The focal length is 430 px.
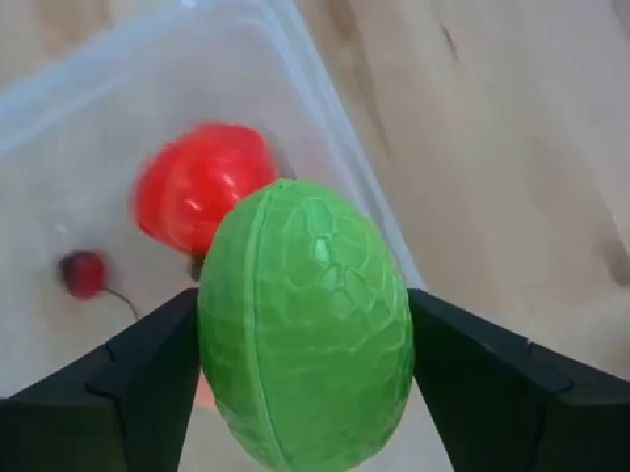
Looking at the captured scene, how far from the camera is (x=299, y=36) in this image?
0.659ft

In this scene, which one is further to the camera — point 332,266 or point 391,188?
point 391,188

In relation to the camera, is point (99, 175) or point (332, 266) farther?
point (99, 175)

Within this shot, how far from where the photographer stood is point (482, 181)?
193mm

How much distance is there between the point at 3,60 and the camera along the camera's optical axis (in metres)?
0.22

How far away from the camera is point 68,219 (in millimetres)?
211

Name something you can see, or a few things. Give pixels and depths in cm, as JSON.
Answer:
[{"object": "lime-green oval fruit", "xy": [306, 321], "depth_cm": 7.8}, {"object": "red fruit", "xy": [205, 184], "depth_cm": 14.9}, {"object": "cherry", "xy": [82, 273], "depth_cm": 19.2}]

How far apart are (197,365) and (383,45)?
166 mm

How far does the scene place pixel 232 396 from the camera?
0.276 ft

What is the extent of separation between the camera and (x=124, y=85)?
0.685 feet

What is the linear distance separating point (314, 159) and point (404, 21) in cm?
7.4

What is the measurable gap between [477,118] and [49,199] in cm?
21.4

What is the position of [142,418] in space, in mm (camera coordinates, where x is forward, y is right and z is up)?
(63, -26, -28)

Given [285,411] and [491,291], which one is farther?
[491,291]

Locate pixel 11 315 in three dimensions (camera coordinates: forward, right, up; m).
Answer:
(0.213, -0.163, -0.043)

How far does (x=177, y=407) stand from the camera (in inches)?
3.14

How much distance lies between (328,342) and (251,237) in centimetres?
2.4

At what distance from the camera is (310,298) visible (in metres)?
0.08
